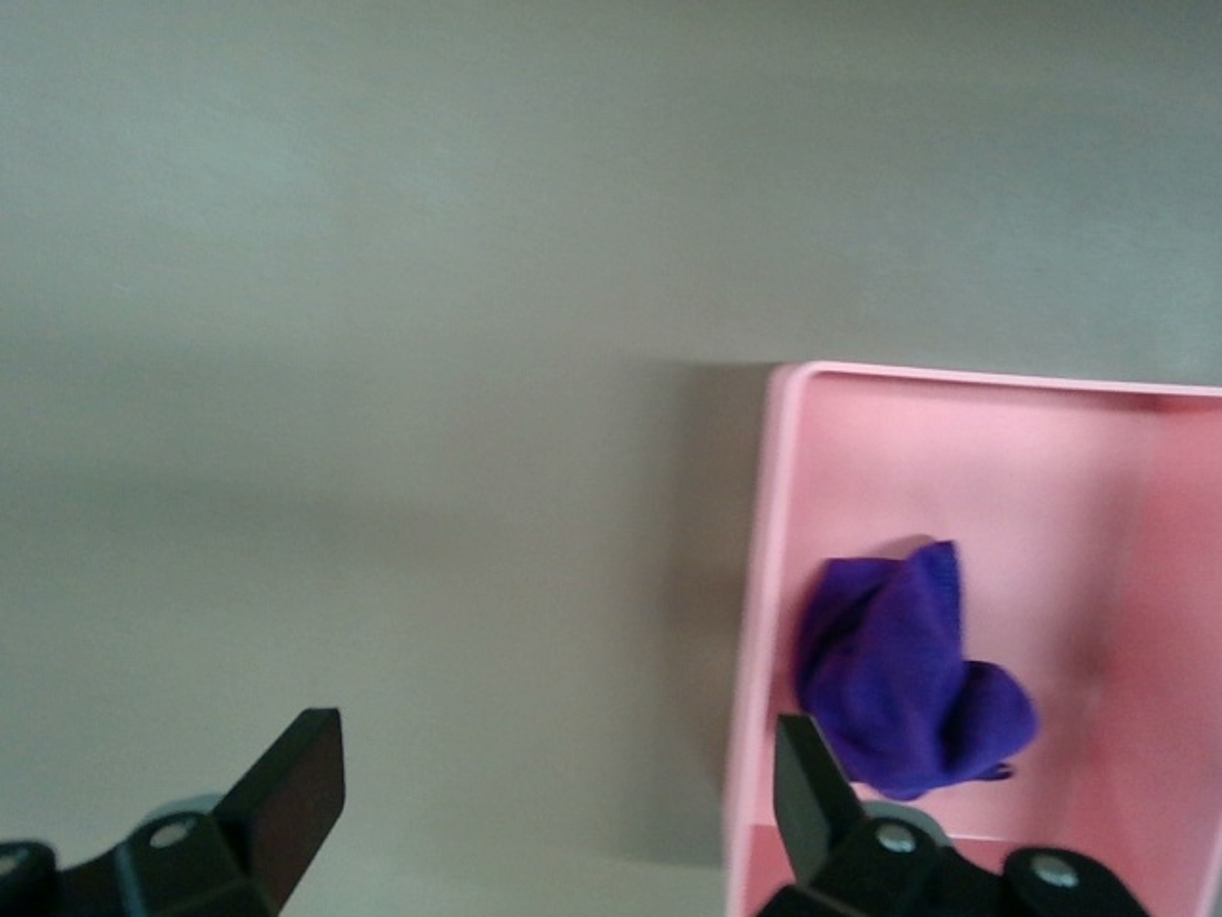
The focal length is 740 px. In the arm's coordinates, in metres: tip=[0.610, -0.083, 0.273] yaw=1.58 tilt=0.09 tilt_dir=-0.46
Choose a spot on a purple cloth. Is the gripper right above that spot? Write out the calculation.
Purple cloth: pixel (913, 717)
Going straight down, the gripper lands at: (610, 472)
Gap right in the image ≈ 0.152 m
Gap up in the image ≈ -0.107 m
Image right, in the arm's axes = (cos(yaw), sin(yaw)) = (cos(1.58), sin(1.58)) = (-0.009, 1.000)
Image up, in the arm's axes = (-sin(yaw), cos(yaw)) = (-1.000, -0.009)
Move = gap right * image right + gap up * image up = 0.152 * (-0.009, 1.000) + (-0.107) * (-1.000, -0.009) = (0.106, 0.153) m
New position = tip + move = (0.610, -0.083) + (0.106, 0.153) = (0.716, 0.070) m
Distance to move = sqrt(0.106^2 + 0.153^2) = 0.186 m
Lined up (within 0.02 m)? 0.186 >= 0.02, so no
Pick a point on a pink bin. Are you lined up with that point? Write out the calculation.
Pink bin: pixel (1075, 491)
Going straight down, the gripper lands at: (610, 472)
Gap right in the image ≈ 0.271 m
Gap up in the image ≈ -0.013 m
Image right, in the arm's axes = (cos(yaw), sin(yaw)) = (cos(1.58), sin(1.58)) = (-0.009, 1.000)
Image up, in the arm's axes = (-sin(yaw), cos(yaw)) = (-1.000, -0.009)
Move = gap right * image right + gap up * image up = 0.271 * (-0.009, 1.000) + (-0.013) * (-1.000, -0.009) = (0.011, 0.271) m
New position = tip + move = (0.610, -0.083) + (0.011, 0.271) = (0.621, 0.188) m
Distance to move = sqrt(0.011^2 + 0.271^2) = 0.271 m
Lined up (within 0.02 m)? 0.271 >= 0.02, so no
